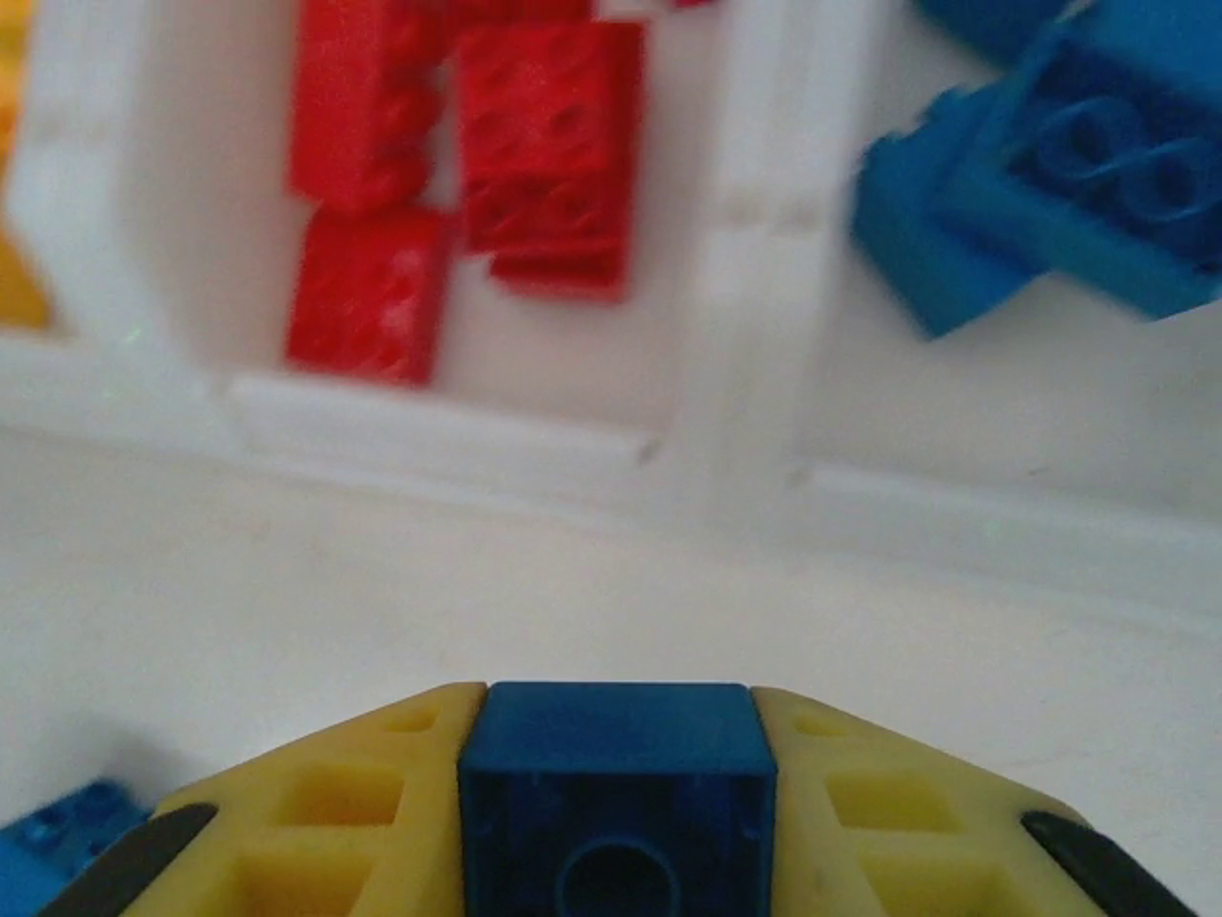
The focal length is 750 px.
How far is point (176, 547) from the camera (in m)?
0.209
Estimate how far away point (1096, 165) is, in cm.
13.0
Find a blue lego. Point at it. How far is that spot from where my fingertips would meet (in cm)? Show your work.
Where the fingertips would meet: at (618, 727), depth ≈ 9.4 cm
Blue lego: at (617, 801), depth ≈ 7.0 cm
Ahead = object depth - fingertip depth = 7.0 - 9.4 = -2.4 cm
Right of the fingertips ≈ 0.0 cm
Down from the fingertips ≈ -0.2 cm
Total distance = sqrt(ahead^2 + right^2 + down^2) = sqrt((-2.4)^2 + 0.0^2 + (-0.2)^2) = 2.4 cm
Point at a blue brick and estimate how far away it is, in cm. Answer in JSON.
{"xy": [1089, 172], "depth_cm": 12.9}
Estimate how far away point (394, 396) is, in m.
0.158
